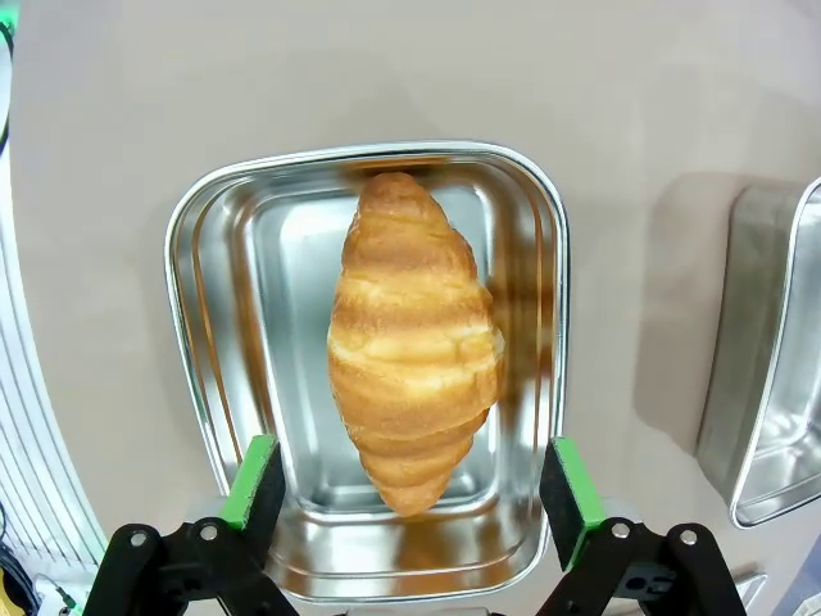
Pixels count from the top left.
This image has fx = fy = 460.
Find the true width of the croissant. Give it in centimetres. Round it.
The croissant: about 6 cm.
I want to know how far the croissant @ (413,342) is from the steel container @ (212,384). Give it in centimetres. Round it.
About 7 cm apart.
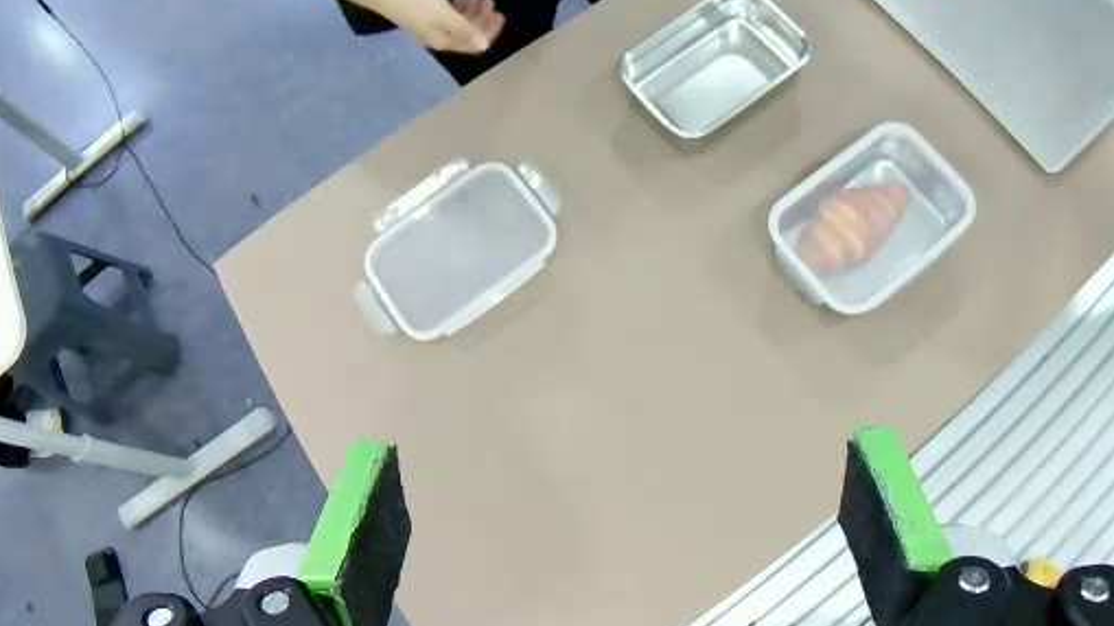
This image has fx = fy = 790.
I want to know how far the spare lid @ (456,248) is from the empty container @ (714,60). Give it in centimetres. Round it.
About 35 cm apart.
